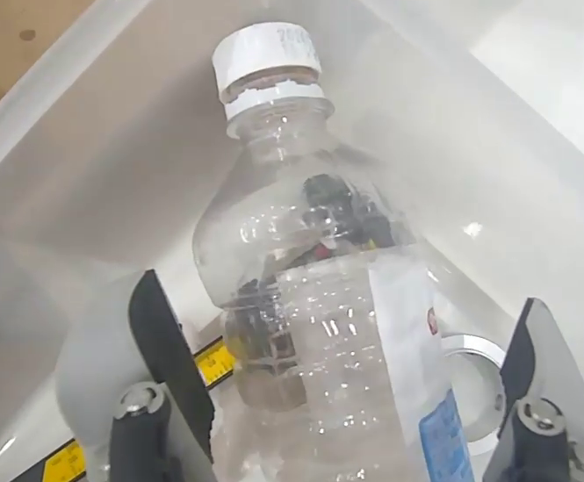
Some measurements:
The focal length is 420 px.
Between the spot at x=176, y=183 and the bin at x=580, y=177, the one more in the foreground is the bin at x=580, y=177.
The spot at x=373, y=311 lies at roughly 90 mm from the camera.
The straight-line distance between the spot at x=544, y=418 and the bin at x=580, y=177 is 53 mm.
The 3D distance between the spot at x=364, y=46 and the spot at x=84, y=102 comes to 71 mm.
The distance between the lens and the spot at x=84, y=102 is 107 mm.
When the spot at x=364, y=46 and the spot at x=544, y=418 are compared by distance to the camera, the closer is the spot at x=544, y=418.
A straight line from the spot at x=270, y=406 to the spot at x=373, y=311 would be 35 mm long.
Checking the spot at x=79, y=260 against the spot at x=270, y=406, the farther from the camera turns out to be the spot at x=79, y=260.
